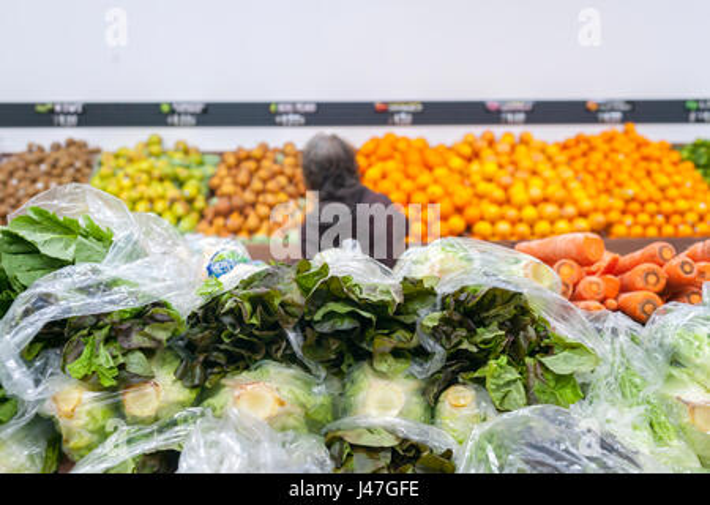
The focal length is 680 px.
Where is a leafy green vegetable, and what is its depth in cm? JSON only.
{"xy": [505, 349], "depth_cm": 79.8}
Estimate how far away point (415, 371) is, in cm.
80.3
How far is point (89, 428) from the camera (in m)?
0.769
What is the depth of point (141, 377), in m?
0.779
